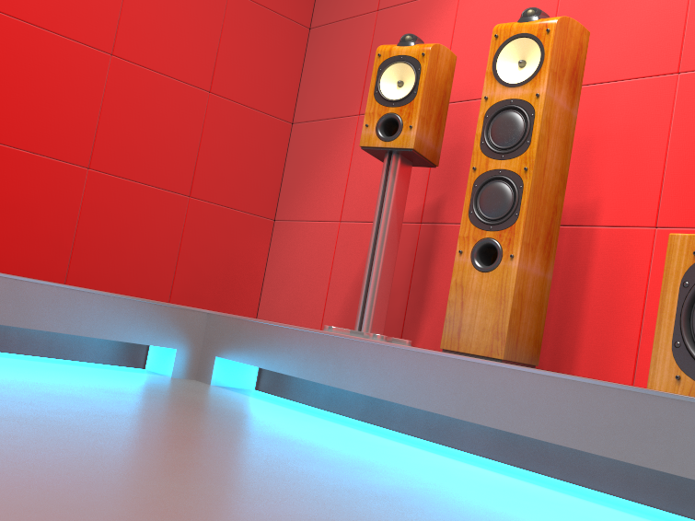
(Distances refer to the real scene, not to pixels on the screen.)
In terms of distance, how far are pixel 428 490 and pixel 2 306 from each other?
153 cm

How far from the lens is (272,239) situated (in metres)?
4.05

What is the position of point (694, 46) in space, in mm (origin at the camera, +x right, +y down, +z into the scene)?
(1086, -670, 2598)

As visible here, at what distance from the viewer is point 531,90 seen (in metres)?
2.35

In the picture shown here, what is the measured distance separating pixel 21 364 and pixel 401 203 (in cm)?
133

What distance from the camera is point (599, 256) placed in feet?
8.86

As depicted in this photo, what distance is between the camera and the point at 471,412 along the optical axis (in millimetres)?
1973

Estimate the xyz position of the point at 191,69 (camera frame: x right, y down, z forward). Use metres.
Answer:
(-0.71, -0.87, 3.72)

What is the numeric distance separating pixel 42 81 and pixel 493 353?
2.15m

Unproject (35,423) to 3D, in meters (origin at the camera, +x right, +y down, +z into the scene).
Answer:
(-0.56, 0.29, 1.44)

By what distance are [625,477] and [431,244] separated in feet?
5.00

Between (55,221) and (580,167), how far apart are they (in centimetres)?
207

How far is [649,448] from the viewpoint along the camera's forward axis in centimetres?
164

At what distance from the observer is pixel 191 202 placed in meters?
3.75

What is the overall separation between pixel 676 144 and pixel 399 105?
881mm

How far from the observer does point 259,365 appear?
263 cm

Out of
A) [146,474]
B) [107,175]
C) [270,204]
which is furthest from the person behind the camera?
[270,204]

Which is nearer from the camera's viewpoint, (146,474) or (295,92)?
(146,474)

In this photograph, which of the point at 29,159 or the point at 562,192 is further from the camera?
the point at 29,159

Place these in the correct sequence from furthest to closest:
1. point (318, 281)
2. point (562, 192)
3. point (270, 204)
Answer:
1. point (270, 204)
2. point (318, 281)
3. point (562, 192)

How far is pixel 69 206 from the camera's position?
11.0ft

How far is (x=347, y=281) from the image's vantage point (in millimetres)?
3585

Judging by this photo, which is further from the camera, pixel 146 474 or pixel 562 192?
pixel 562 192
